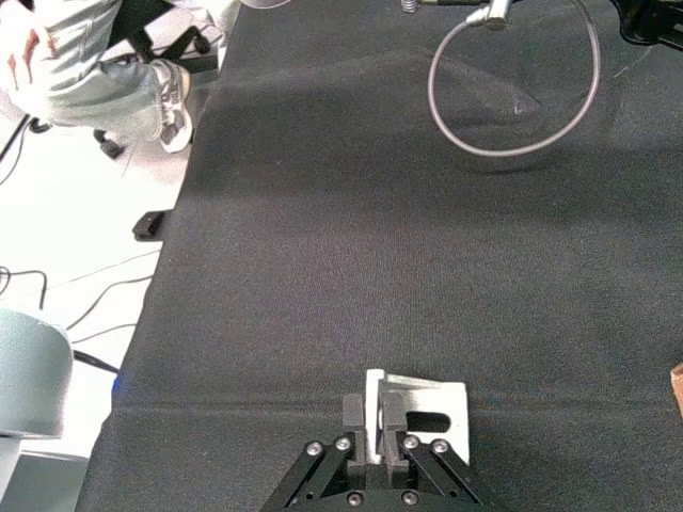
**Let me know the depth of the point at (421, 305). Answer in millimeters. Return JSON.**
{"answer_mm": 222}

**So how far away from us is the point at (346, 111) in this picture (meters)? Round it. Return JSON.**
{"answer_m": 0.30}

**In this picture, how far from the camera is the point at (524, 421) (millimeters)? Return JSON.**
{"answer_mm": 185}

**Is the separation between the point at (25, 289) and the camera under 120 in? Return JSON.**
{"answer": true}

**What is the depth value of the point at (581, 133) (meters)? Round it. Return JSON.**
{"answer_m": 0.25}

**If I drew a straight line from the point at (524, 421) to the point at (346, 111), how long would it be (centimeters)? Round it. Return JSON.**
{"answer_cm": 23}

